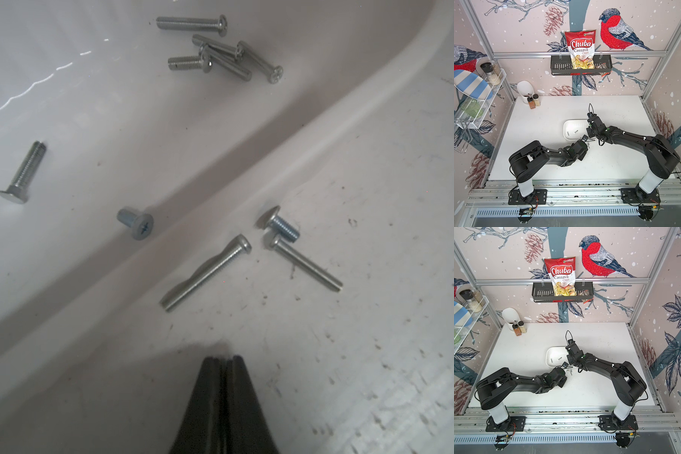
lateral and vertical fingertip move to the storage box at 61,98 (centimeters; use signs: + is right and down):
-9, -8
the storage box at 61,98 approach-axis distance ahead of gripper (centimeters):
10
